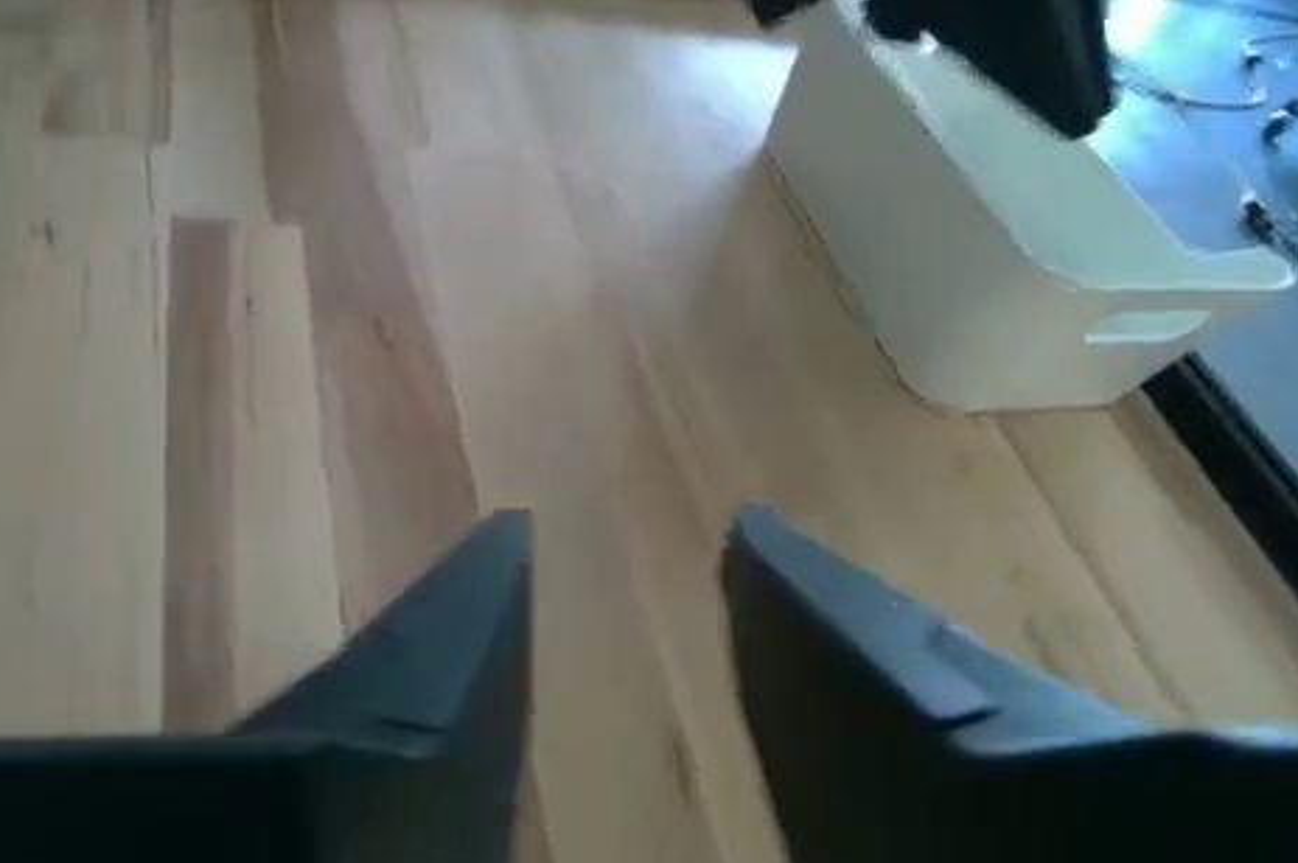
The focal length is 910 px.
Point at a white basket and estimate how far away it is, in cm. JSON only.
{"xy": [1038, 295], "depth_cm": 31.2}
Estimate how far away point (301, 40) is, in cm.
39.8
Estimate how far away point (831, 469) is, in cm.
32.6
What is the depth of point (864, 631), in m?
0.07
